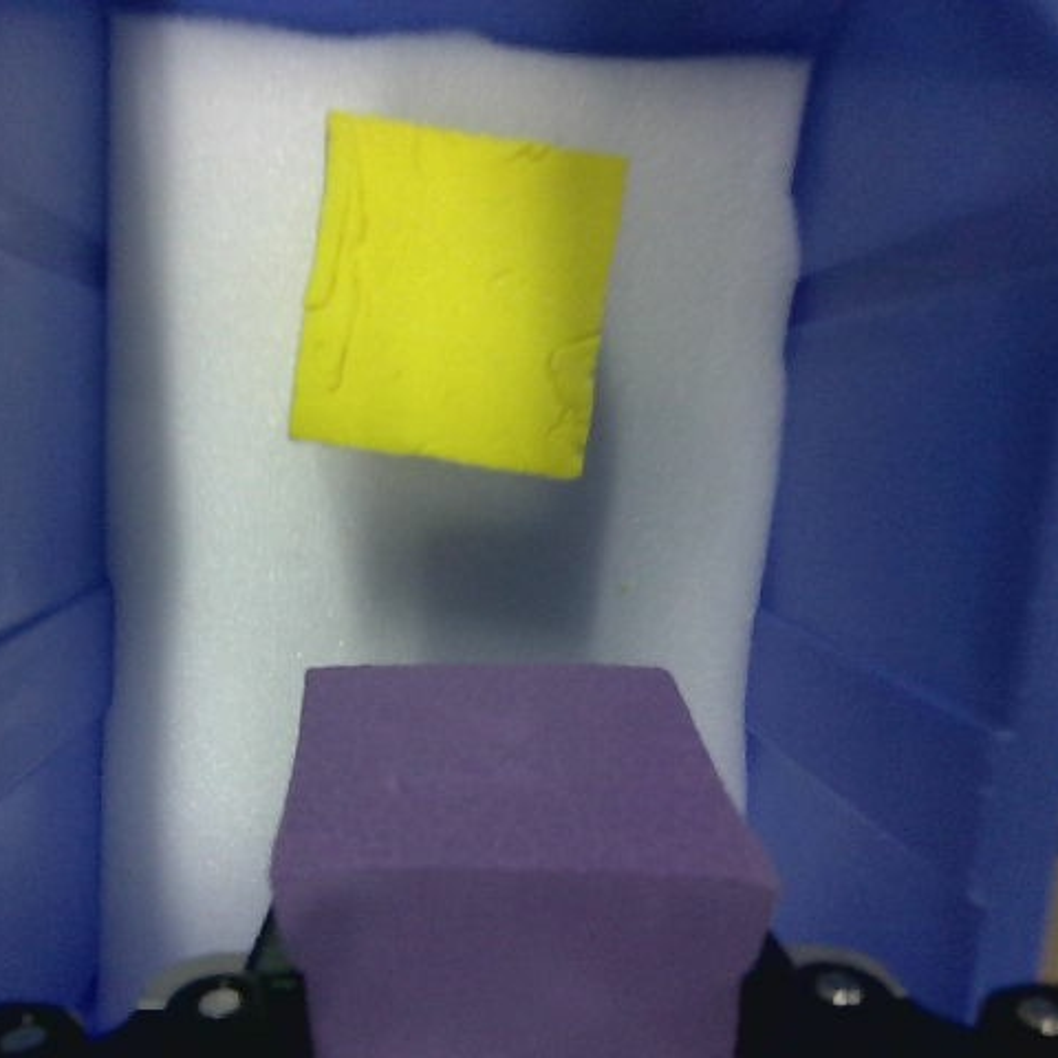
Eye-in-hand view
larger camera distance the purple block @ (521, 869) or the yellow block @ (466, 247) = yellow block
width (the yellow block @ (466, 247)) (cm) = 5.6
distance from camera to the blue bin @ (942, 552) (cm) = 18.7
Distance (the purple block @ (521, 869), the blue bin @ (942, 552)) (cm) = 12.1
